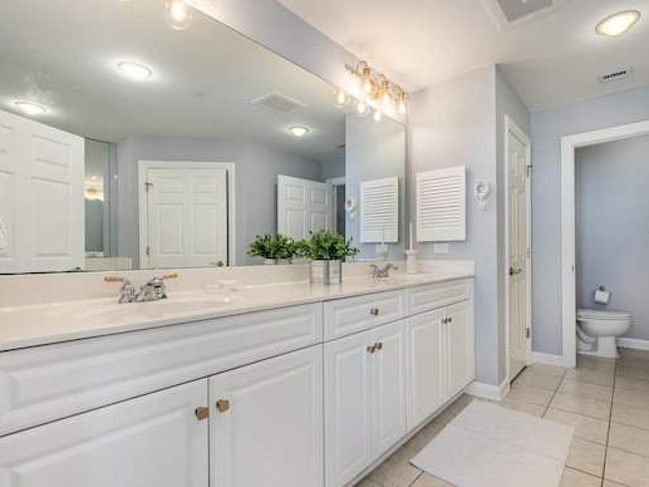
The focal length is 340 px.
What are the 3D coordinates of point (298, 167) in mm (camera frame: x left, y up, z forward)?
(147, 450, 2029)

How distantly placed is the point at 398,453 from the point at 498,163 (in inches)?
79.3

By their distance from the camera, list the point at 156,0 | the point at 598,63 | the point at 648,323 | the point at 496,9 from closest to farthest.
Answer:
the point at 156,0, the point at 496,9, the point at 598,63, the point at 648,323

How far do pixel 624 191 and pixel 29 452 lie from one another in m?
4.66

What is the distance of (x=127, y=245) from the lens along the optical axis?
1.41 meters

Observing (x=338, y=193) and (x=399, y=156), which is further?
(x=399, y=156)

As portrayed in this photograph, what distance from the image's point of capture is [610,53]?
7.12 feet

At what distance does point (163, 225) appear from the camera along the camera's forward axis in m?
1.51

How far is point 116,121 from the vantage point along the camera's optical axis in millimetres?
1389

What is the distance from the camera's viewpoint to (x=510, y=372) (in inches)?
98.1

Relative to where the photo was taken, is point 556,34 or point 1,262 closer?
point 1,262

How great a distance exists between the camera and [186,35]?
5.01ft

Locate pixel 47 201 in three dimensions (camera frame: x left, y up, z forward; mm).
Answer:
(925, 139, 1223)

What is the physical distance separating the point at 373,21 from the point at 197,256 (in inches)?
65.3

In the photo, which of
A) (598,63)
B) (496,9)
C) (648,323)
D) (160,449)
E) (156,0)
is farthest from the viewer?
(648,323)

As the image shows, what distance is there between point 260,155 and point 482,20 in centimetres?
151

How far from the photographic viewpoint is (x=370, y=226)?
2.49 metres

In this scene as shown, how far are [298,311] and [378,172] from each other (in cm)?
164

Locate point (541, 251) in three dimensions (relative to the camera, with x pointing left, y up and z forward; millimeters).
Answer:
(-2063, -77, 2998)

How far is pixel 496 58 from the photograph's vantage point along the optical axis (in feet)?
7.46

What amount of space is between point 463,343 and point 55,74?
248cm

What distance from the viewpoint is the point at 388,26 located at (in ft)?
6.62
